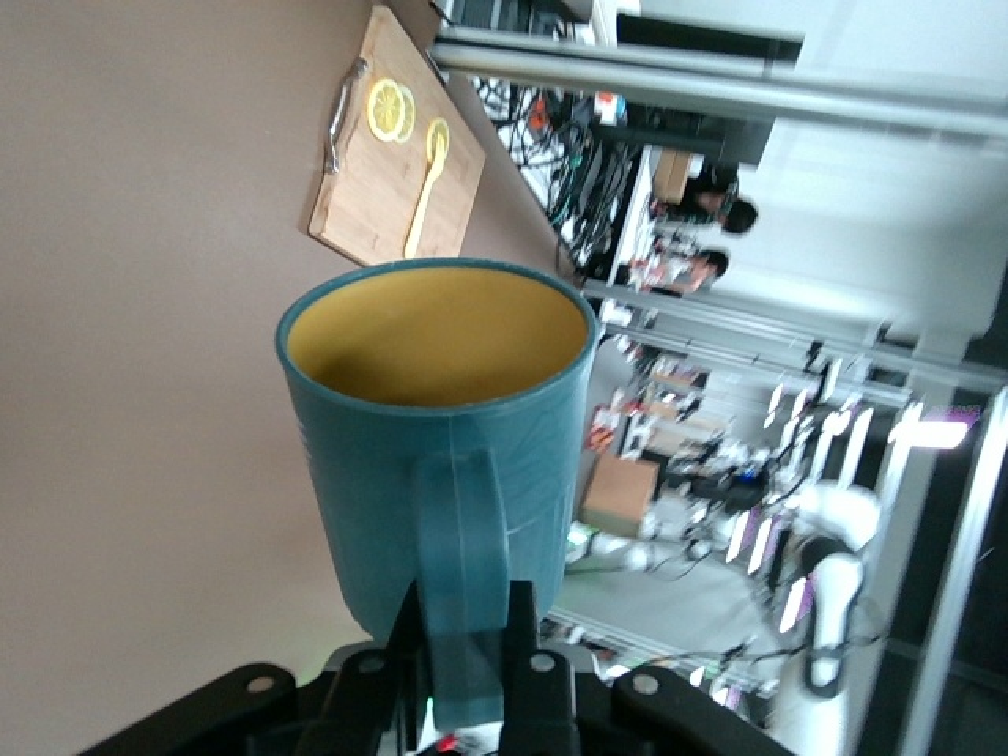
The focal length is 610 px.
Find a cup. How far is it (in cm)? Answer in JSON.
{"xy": [435, 370], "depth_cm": 19.5}
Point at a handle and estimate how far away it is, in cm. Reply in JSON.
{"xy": [463, 583], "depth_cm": 11.7}
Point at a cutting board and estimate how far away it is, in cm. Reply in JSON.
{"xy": [366, 203], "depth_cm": 64.9}
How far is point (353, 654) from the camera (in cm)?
12.0
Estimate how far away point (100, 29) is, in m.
0.366
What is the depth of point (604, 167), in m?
1.541
